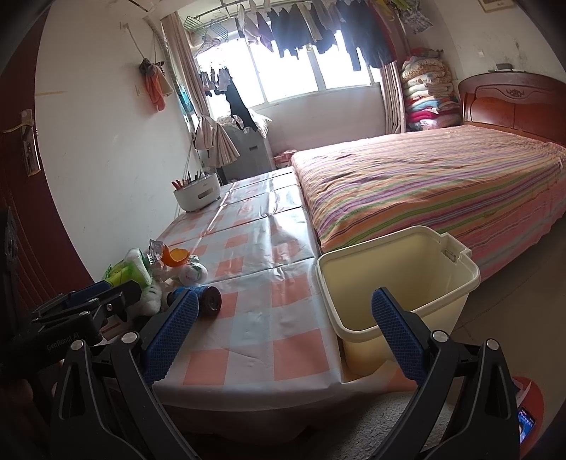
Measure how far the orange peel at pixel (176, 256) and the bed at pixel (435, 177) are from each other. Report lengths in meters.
0.668 m.
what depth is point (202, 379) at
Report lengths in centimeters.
19.3 cm.
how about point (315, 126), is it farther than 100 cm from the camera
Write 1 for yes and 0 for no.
1
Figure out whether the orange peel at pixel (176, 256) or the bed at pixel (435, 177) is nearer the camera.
The orange peel.
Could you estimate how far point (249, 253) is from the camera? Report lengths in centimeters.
43.6 cm.
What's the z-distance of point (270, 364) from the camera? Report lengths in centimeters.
20.1 cm.
